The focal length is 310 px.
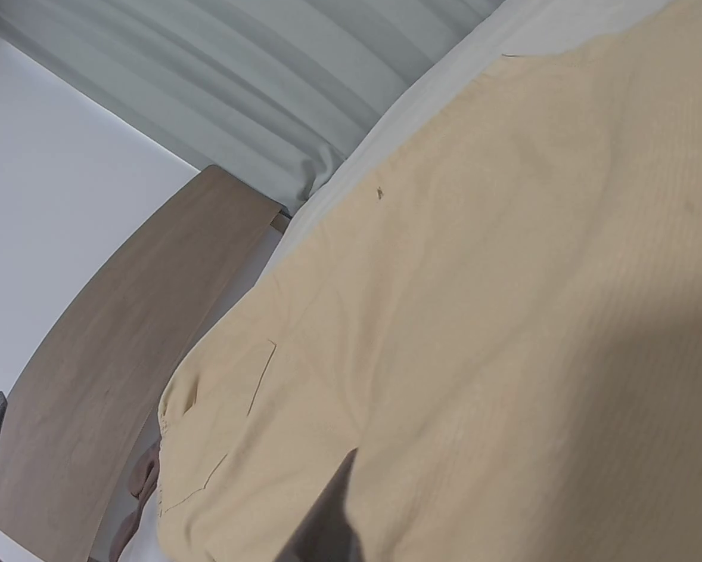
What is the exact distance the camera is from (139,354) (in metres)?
0.820

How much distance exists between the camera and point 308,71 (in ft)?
3.126

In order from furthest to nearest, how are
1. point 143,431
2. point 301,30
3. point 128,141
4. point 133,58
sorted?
point 128,141 > point 133,58 > point 301,30 > point 143,431

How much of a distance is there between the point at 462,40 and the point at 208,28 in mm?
880

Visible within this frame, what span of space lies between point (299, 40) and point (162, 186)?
805mm

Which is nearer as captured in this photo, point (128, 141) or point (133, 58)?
point (133, 58)

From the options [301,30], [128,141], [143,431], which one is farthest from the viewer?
[128,141]

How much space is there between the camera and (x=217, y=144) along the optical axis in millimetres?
1197

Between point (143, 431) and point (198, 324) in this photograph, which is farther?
point (198, 324)

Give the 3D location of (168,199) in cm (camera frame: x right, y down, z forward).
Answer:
(-71.6, -31.6, 111.1)

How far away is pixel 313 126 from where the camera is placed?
1096 millimetres

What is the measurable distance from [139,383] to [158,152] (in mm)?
1029

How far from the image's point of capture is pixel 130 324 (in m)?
0.846

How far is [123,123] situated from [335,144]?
1.053 m

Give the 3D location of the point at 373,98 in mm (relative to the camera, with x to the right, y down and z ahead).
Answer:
(68, -617, 961)

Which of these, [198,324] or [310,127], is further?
[310,127]

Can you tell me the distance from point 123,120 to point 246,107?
650 millimetres

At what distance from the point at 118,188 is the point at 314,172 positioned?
80.8cm

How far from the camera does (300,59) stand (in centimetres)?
92.1

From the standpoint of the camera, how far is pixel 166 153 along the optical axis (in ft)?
4.195

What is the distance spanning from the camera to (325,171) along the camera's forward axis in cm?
122.8

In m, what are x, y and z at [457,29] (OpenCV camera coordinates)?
(0.300, -0.757, 0.739)

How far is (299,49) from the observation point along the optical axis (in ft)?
2.890
